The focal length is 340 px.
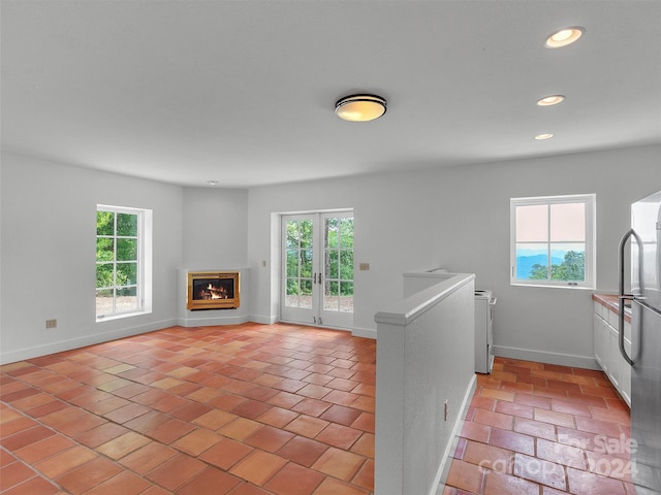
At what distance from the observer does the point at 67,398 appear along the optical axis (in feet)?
10.00

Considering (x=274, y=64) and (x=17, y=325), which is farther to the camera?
(x=17, y=325)

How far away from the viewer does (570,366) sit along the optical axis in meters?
3.90

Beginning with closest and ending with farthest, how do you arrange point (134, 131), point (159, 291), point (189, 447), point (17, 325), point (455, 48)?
point (455, 48), point (189, 447), point (134, 131), point (17, 325), point (159, 291)

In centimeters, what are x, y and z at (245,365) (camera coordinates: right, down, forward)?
(-98, 135, 391)

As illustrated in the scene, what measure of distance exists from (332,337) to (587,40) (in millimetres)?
4359

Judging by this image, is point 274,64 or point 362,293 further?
point 362,293

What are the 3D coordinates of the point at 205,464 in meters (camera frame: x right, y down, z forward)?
(-0.79, 1.36, 2.14)

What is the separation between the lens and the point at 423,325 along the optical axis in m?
1.64

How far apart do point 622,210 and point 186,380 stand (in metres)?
4.96

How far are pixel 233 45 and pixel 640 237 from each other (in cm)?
236

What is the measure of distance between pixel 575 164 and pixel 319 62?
11.3ft

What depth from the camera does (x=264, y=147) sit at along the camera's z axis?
12.2 feet

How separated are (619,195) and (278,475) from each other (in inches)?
169

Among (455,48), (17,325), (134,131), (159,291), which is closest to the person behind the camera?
(455,48)

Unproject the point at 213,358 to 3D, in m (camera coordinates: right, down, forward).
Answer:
(-1.43, 1.35, 4.16)

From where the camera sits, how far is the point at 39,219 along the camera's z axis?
4.19 m

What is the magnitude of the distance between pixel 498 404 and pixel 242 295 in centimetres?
446

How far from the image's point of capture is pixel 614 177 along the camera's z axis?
3.72 m

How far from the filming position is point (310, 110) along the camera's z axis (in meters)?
2.71

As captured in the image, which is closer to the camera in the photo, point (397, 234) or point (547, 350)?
point (547, 350)

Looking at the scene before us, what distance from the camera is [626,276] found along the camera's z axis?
3.67m

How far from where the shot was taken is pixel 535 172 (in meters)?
4.08
